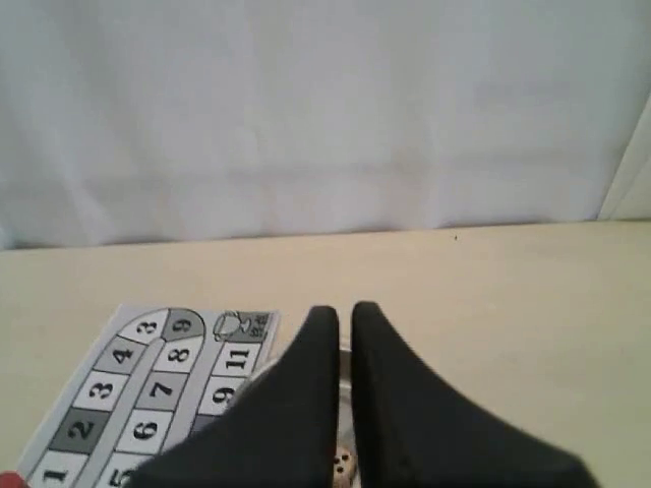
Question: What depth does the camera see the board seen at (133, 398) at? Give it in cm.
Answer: 53.1

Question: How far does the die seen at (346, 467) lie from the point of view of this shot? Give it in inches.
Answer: 16.5

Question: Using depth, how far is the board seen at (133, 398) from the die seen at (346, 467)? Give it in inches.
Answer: 9.7

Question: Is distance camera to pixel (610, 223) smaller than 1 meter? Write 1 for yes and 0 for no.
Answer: 1

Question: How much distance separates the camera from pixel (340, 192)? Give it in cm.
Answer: 69.3

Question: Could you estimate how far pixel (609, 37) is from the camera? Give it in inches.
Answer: 22.0

